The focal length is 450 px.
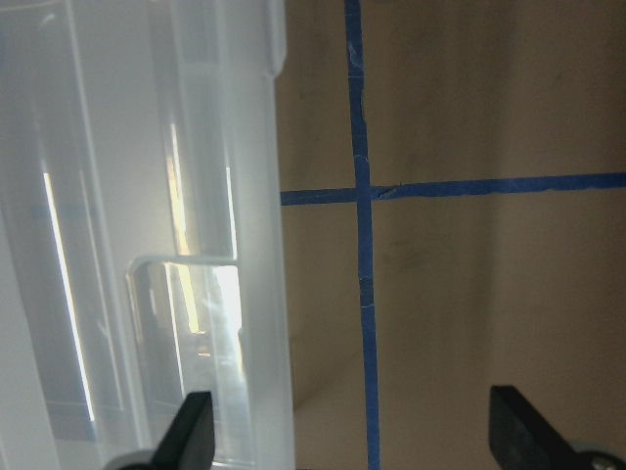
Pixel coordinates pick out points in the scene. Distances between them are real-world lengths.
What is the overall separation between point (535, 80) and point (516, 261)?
0.390 ft

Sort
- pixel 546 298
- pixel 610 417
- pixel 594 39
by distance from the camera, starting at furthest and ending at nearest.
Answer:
pixel 610 417, pixel 546 298, pixel 594 39

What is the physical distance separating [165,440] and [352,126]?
231mm

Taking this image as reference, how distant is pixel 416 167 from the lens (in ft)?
0.997

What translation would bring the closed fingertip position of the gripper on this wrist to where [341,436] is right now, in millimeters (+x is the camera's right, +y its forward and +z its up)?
(10, 212, -107)

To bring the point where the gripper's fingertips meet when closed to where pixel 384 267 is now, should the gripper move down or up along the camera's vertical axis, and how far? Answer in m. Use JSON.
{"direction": "up", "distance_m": 0.034}

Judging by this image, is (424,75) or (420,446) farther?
(420,446)

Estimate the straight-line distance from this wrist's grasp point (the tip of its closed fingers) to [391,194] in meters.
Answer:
0.178

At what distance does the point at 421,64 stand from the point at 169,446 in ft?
0.841

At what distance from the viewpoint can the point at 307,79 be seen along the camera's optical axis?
0.295 m

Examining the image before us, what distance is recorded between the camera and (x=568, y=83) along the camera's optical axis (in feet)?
0.915

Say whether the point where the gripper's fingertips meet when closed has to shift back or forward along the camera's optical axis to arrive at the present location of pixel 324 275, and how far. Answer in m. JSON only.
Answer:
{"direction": "forward", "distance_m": 0.173}

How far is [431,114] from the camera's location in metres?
0.293

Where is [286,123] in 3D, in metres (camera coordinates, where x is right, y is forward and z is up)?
(-0.019, 0.305, 0.074)

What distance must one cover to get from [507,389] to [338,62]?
0.729 ft

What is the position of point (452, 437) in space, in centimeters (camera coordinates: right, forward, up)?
(10.9, 36.1, -16.1)

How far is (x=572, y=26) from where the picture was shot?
27.0 centimetres

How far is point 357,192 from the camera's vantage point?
12.33 inches

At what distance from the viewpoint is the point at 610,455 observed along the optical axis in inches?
4.01

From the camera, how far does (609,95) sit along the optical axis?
0.278 meters

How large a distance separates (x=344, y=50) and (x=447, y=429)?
0.293 metres

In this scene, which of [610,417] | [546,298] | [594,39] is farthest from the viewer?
[610,417]

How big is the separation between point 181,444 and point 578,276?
29.4 centimetres

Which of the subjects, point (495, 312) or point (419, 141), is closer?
point (419, 141)

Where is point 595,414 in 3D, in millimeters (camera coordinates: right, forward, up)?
(212, 342, -136)

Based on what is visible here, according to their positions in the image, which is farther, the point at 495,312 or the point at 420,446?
the point at 420,446

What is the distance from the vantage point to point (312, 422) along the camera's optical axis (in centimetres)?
37.1
